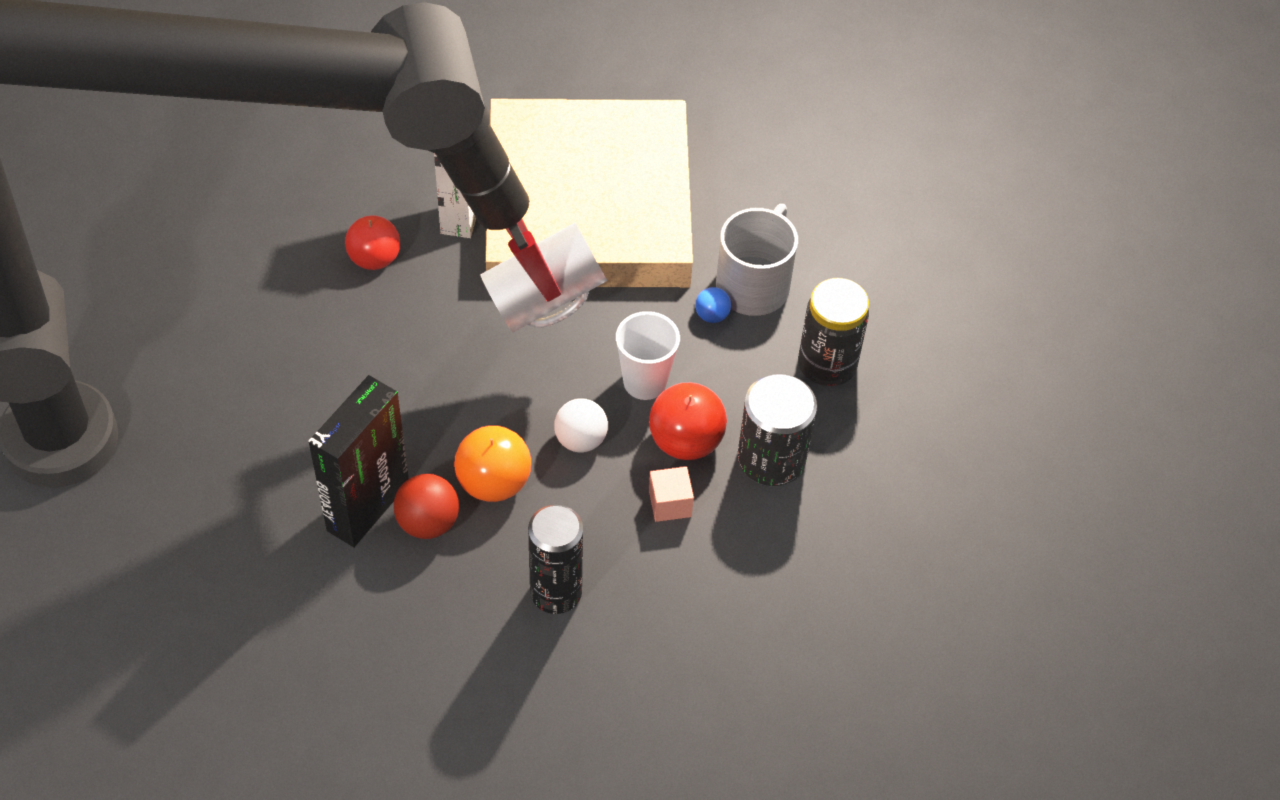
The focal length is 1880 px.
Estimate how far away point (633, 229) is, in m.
2.13
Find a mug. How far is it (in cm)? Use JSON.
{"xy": [566, 273], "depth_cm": 193.0}
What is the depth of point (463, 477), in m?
1.94
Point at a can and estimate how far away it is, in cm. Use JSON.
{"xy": [776, 429], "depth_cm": 191.2}
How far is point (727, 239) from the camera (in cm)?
211.9
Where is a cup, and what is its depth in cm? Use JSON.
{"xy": [646, 353], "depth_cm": 206.6}
